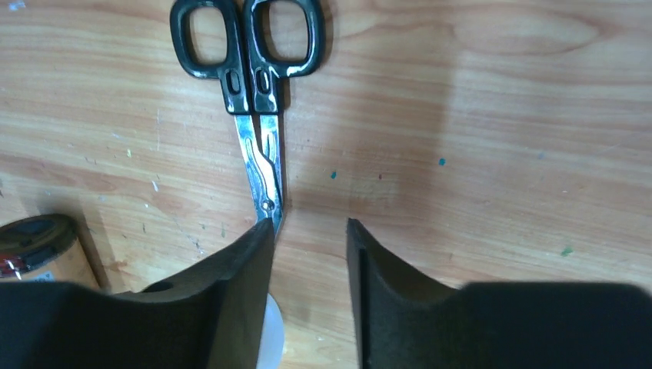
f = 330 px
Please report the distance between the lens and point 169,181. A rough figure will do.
I'd say 171 mm.
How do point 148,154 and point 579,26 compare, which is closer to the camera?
Point 579,26 is closer.
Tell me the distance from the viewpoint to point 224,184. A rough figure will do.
163 mm from the camera.
